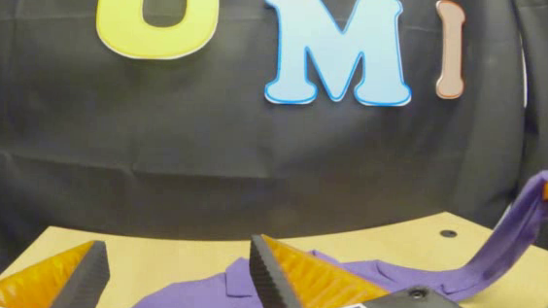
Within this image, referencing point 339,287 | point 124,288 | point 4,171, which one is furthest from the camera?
point 4,171

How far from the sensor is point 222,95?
719 millimetres

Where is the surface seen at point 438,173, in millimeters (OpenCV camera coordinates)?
(554, 97, 930)

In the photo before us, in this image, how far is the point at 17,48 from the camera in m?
0.570

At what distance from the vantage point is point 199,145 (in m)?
0.725

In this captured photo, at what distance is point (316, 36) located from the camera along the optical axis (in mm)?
737

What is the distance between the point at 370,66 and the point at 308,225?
0.497 meters

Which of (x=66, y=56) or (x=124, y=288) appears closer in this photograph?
(x=124, y=288)

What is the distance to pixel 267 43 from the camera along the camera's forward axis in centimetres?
72.5

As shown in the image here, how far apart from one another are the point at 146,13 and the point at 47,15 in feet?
0.944

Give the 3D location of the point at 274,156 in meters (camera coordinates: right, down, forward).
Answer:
(0.002, 0.008, 0.764)

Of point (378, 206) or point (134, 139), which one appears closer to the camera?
point (134, 139)

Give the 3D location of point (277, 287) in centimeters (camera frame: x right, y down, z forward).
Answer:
(0.5, 5.8, 11.0)

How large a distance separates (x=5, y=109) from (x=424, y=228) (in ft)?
4.126

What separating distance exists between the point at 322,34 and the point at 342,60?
0.300 ft

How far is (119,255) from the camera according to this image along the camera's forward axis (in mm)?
581

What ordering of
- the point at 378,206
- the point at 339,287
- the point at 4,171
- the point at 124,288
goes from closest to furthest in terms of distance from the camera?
the point at 339,287, the point at 124,288, the point at 4,171, the point at 378,206

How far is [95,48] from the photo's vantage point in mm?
629

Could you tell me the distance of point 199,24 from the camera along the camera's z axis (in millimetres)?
686

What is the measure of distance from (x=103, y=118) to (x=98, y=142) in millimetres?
71

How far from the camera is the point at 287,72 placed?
734mm

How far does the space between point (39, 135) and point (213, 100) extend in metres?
0.469
